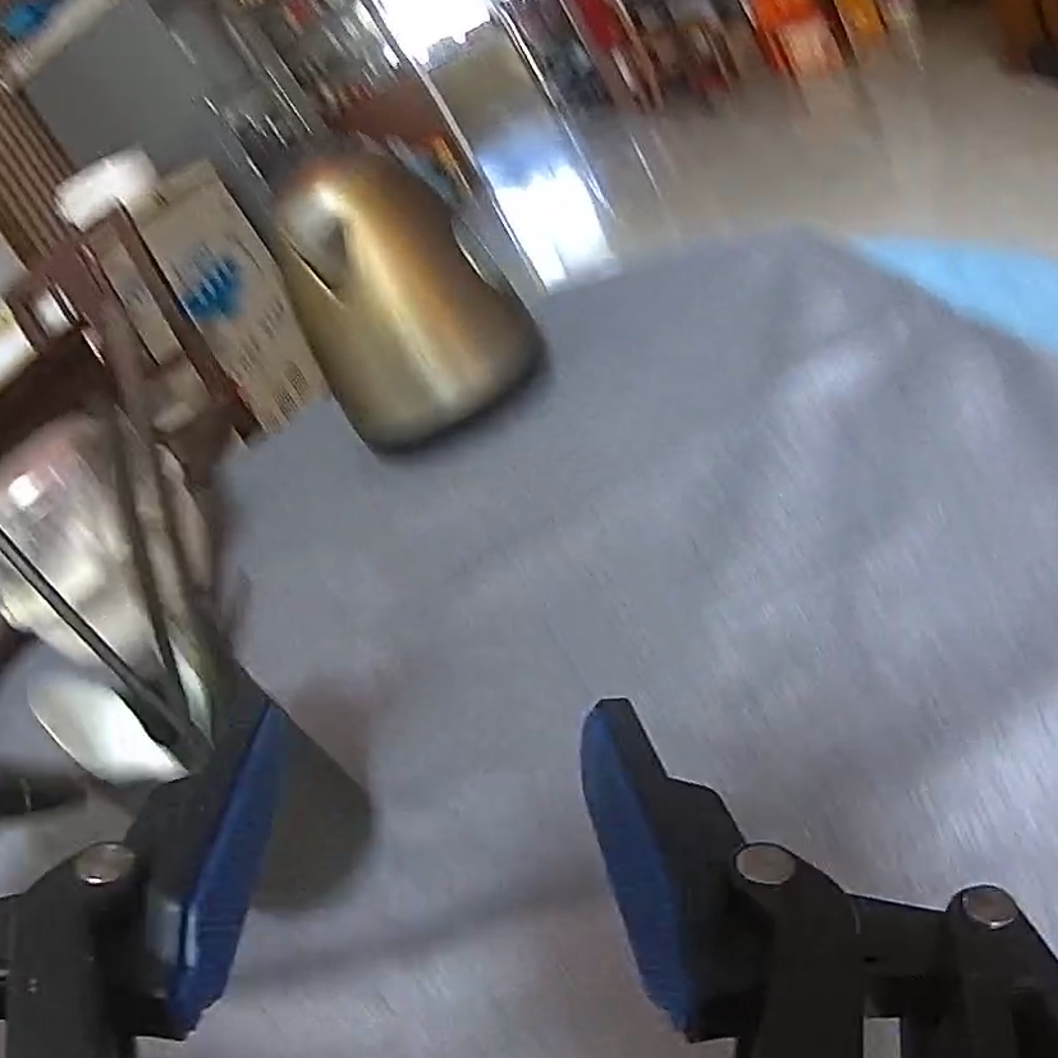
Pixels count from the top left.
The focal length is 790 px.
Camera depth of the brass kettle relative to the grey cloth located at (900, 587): farther.
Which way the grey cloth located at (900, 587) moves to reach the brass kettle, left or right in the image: left.
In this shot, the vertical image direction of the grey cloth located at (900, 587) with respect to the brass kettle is down.
